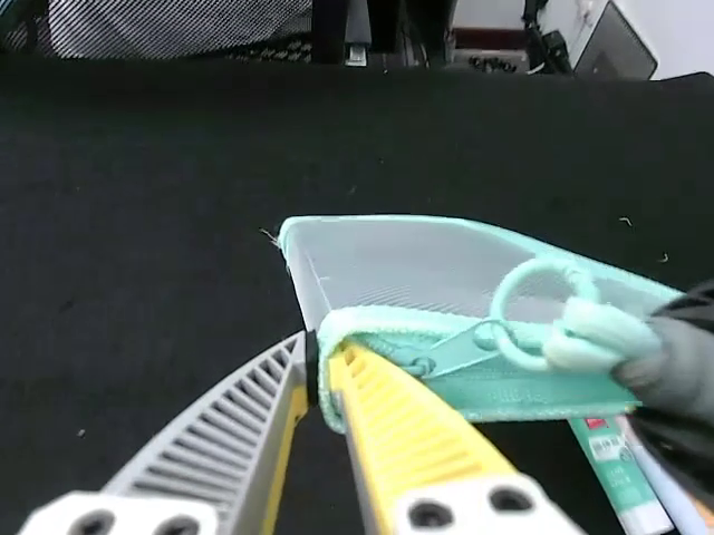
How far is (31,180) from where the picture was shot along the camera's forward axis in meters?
0.337

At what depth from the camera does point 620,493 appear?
0.791ft

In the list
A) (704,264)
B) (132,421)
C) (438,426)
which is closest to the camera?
(438,426)

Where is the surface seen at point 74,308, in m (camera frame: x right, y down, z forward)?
(-0.153, 0.027, 0.287)

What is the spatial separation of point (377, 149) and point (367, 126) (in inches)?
1.00

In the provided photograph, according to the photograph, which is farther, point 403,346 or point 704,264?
point 704,264

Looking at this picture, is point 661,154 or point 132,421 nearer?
point 132,421

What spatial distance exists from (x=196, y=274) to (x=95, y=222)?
78 millimetres

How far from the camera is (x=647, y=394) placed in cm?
10.5

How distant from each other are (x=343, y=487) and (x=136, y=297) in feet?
0.513

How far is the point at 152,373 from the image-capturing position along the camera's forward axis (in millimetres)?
268

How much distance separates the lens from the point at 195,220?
0.327 meters

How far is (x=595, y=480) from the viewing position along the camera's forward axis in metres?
0.254

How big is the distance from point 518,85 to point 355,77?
0.135m

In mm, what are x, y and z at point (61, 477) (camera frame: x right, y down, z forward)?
(-133, 102, 237)

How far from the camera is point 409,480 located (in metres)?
0.082

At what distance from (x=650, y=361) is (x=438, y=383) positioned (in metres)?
0.045

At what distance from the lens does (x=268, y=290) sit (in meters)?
0.301

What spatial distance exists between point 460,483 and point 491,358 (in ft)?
0.168

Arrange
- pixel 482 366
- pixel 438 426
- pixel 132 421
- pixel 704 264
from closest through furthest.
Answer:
pixel 438 426 → pixel 482 366 → pixel 132 421 → pixel 704 264

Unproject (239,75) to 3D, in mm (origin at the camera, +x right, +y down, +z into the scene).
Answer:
(-85, -149, 409)

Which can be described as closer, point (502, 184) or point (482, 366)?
point (482, 366)

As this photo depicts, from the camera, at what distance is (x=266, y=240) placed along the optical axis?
1.054 ft
